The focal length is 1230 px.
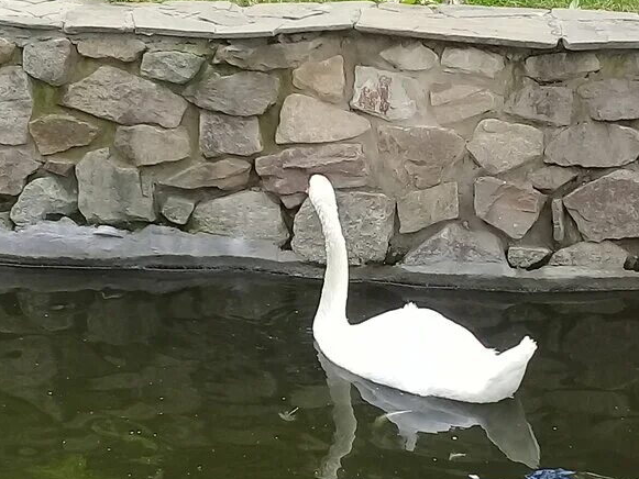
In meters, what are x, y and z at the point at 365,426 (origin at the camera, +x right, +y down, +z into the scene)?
(0.14, 0.56, 3.67)

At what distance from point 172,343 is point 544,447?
1.34 m

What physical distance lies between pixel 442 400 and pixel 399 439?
28cm

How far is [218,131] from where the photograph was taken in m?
4.73

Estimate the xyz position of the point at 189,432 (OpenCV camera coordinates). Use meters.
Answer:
(-0.38, 0.57, 3.62)

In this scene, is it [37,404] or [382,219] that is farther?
[382,219]

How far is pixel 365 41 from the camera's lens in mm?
4611

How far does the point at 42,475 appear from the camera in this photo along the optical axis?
3.38 m

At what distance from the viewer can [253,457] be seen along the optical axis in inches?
137

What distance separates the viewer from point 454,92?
459cm

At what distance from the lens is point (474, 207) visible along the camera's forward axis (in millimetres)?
4719

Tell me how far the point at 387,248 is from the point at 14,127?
1533 mm

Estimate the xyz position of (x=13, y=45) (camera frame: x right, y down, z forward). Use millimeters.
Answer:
(-1163, -738, 4721)

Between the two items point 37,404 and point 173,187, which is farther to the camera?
point 173,187

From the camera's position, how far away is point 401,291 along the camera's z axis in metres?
4.70

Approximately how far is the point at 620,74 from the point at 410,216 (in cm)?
94

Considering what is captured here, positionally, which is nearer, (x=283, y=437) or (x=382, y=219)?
(x=283, y=437)

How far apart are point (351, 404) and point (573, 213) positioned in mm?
1366

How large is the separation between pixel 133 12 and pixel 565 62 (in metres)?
1.63

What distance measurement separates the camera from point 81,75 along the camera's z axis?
15.6ft

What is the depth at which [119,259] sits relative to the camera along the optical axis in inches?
190
